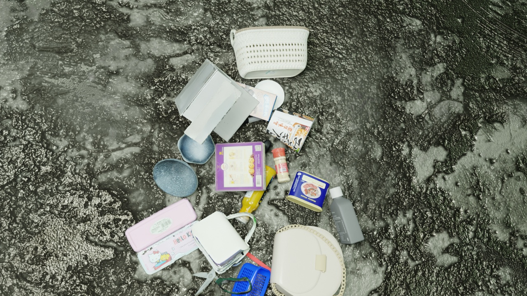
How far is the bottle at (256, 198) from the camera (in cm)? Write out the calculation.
Endpoints: (269, 166), (240, 221)
Physical size ≈ 19.1 cm
Apparent size = √((269 - 240)² + (221 - 166)²) = 62 px
Focal length ≈ 380 px
Depth = focal length · physical size / apparent size = 380 · 19.1 / 62 = 117.1 cm
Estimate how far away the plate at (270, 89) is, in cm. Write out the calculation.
Endpoints: (260, 81), (281, 105)
Physical size ≈ 10.5 cm
Apparent size = √((281 - 260)² + (105 - 81)²) = 32 px
Depth = focal length · physical size / apparent size = 380 · 10.5 / 32 = 124.7 cm
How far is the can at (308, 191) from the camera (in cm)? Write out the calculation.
Endpoints: (292, 183), (324, 197)
Physical size ≈ 11.1 cm
Apparent size = √((324 - 292)² + (197 - 183)²) = 35 px
Depth = focal length · physical size / apparent size = 380 · 11.1 / 35 = 120.5 cm
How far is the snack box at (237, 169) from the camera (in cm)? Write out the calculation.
Endpoints: (215, 165), (265, 165)
Physical size ≈ 14.8 cm
Apparent size = 265 - 215 = 50 px
Depth = focal length · physical size / apparent size = 380 · 14.8 / 50 = 112.5 cm
